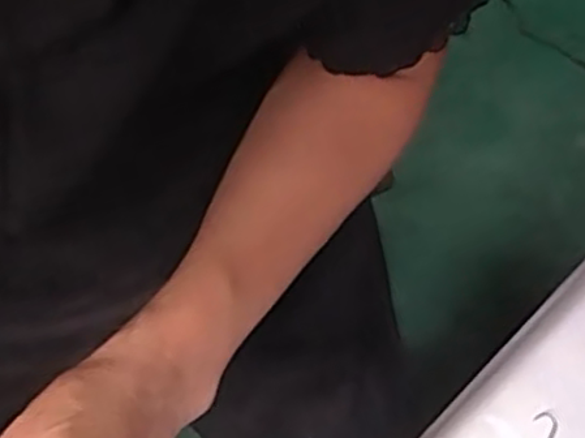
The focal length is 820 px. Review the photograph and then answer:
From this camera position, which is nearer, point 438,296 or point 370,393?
point 370,393

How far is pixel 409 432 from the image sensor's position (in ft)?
1.895

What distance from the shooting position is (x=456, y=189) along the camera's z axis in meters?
1.396

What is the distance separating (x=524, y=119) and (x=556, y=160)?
4.31 inches

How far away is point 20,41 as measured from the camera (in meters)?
0.267

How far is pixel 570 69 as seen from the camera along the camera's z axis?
143.1cm

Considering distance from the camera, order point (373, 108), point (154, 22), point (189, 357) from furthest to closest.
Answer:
point (373, 108)
point (189, 357)
point (154, 22)

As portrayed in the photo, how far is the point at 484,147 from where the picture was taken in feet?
4.697

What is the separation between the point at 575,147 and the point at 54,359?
1.054 m

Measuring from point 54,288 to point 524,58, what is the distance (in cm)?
121.0

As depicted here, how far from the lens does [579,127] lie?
1.369 meters

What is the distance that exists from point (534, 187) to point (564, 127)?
0.126 m

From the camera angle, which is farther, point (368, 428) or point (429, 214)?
point (429, 214)

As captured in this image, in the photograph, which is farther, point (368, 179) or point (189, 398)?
point (368, 179)

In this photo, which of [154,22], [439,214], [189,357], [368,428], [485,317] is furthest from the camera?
[439,214]

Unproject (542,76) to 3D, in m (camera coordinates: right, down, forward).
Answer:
(0.443, -0.253, 1.456)

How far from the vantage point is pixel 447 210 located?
137.2 centimetres

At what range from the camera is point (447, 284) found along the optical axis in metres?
1.259

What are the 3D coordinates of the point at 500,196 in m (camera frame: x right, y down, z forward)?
(0.345, -0.038, 1.356)

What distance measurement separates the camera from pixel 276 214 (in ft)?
1.168

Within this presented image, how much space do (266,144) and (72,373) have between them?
0.135 metres

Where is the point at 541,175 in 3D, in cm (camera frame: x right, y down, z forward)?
(41.0, -7.2, 135.2)
